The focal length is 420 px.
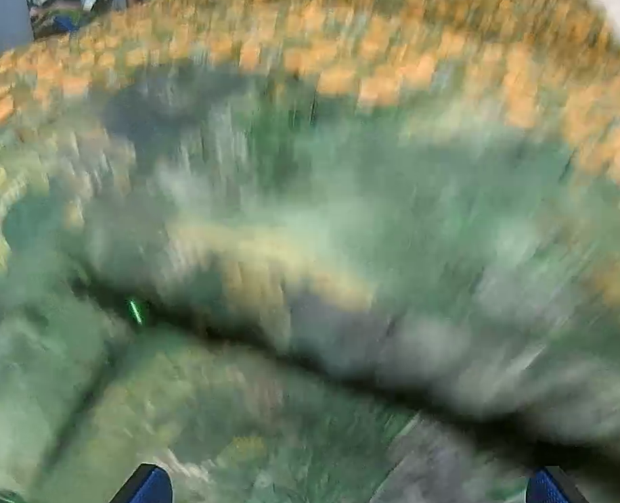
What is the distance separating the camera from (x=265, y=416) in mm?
125

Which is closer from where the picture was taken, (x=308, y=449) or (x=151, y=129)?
(x=308, y=449)

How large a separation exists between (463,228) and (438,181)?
4.0 cm

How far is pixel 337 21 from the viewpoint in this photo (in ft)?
2.572

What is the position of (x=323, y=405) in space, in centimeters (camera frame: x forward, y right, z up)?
(12.5, 0.4, -4.9)

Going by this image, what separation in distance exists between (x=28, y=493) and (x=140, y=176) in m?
0.157

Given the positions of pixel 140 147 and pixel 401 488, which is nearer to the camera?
pixel 401 488

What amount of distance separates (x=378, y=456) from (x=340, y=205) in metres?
0.108

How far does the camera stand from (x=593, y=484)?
0.097 meters

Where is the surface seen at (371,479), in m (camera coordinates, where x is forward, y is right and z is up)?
(0.107, 0.017, -0.066)

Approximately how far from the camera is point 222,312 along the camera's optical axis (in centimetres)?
14.4

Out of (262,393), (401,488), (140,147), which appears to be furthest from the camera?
(140,147)

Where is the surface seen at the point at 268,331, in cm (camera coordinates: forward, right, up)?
(13.8, -1.4, -2.7)

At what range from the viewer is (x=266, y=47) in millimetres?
546

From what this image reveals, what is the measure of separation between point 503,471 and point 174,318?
13.0 cm

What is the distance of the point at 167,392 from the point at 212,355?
2.2 centimetres

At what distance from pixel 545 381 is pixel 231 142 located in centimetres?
19.7

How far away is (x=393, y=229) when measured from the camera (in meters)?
0.170

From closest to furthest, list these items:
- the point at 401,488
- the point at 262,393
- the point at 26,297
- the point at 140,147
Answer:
1. the point at 401,488
2. the point at 262,393
3. the point at 26,297
4. the point at 140,147

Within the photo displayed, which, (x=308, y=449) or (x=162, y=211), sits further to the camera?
(x=162, y=211)

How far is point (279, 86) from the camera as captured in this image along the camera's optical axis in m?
0.323

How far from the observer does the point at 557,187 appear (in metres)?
0.206

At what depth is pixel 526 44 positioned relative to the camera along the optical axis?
93.3 centimetres
